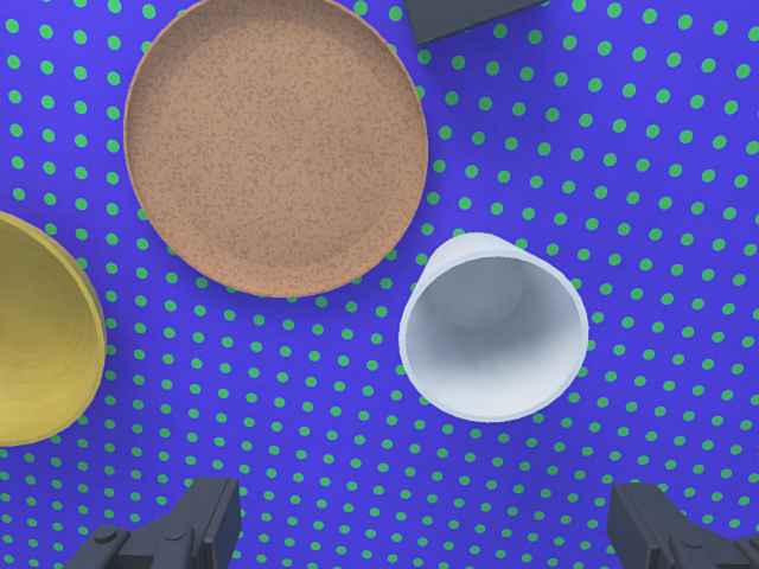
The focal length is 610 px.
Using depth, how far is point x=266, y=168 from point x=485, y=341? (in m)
roughly 0.155 meters
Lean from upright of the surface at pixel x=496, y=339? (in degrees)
roughly 9°
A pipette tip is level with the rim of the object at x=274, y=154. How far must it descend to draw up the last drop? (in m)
roughly 0.009 meters
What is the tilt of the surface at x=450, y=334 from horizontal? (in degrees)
roughly 81°
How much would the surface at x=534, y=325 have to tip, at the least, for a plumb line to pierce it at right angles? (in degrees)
roughly 81°
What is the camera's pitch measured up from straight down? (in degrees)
roughly 19°
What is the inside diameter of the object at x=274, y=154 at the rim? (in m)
roughly 0.158 meters
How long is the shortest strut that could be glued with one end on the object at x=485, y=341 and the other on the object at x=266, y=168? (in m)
roughly 0.020 meters
